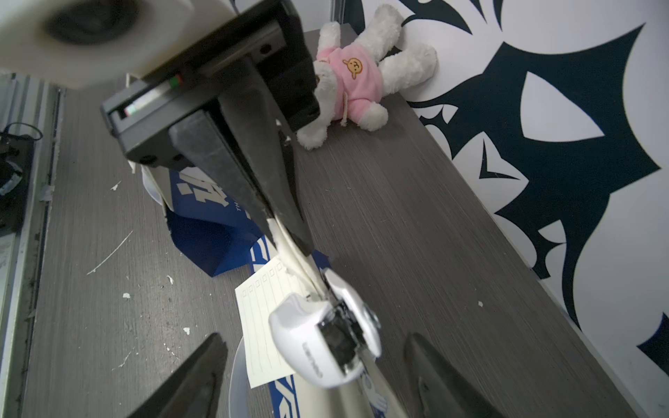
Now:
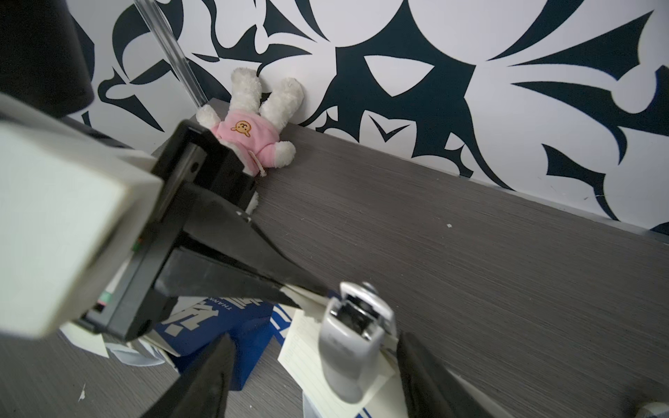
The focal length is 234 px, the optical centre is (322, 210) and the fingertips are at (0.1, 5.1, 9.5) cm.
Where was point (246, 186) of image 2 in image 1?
[308, 109]
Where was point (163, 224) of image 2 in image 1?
[206, 80]
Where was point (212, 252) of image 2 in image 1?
[231, 138]
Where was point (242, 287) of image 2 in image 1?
[237, 189]
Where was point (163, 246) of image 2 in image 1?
[194, 100]
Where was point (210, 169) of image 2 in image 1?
[279, 62]
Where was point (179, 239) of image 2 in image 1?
[210, 104]
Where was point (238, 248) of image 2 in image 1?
[254, 151]
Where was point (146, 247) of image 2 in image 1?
[181, 91]
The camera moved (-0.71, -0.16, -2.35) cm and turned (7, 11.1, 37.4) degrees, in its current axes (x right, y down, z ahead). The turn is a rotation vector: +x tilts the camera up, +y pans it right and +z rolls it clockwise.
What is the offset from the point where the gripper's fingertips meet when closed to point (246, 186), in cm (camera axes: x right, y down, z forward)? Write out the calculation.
Match in image 1: (308, 109)
Lens distortion: small, but non-square pixels can throw off triangulation
Depth ≈ 16.8 cm
Right of the camera = (x - centre x) · depth / focal length = (246 - 322) · 16.8 / 234 = -5.5 cm
Down from the camera = (y - centre y) · depth / focal length = (186 - 210) · 16.8 / 234 = -1.7 cm
From the fingertips = (right, down, depth) - fingertips = (-5.5, -1.7, 16.8) - (0.1, 5.1, 9.5) = (-5.6, -6.8, 7.3) cm
Is that point where the fingertips would close? no
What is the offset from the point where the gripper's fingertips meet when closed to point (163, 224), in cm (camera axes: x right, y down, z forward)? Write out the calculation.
Match in image 1: (206, 80)
Lens distortion: small
With the camera's turn undone = (206, 80) rotated by (-7, -11.1, -37.4) degrees = (96, 217)
Shift in x = 96 - 163 = -67 px
Pixels from centre = 96 - 322 = -226 px
Depth = (focal length · move right - pixels from centre · move ahead) / shift = (234 · (-0.71) - (-226) · (-2.35)) / (-67) = (-166.14 - 531.1) / (-67) = -697.24 / (-67) = 10.4 cm
Right of the camera = (x - centre x) · depth / focal length = (163 - 322) · 10.4 / 234 = -7.1 cm
Down from the camera = (y - centre y) · depth / focal length = (224 - 210) · 10.4 / 234 = 0.6 cm
From the fingertips = (right, down, depth) - fingertips = (-7.1, 0.6, 10.4) - (0.1, 5.1, 9.5) = (-7.2, -4.5, 0.9) cm
Is that point where the fingertips would close? no
